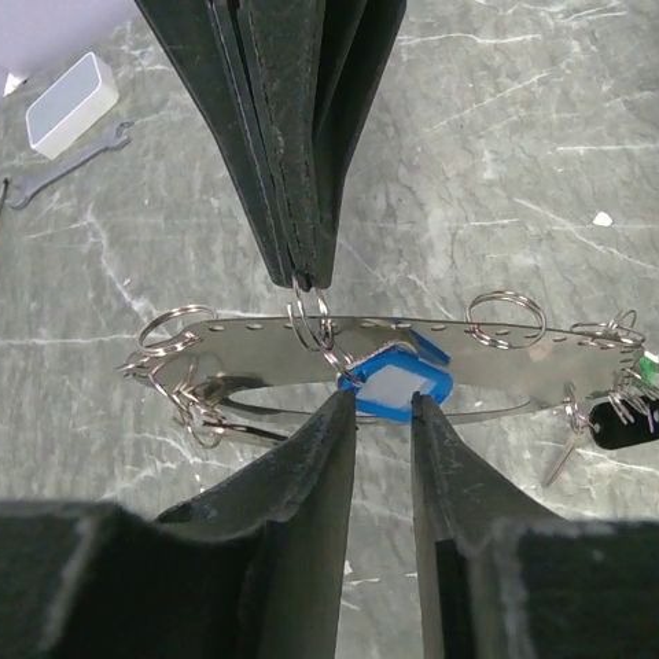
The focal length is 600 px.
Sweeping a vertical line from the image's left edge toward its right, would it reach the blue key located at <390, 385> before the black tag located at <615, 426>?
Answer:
yes
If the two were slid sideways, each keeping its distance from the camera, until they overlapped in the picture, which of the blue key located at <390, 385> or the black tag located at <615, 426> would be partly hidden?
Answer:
the black tag
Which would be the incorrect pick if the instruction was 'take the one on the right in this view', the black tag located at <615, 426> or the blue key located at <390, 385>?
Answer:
the blue key
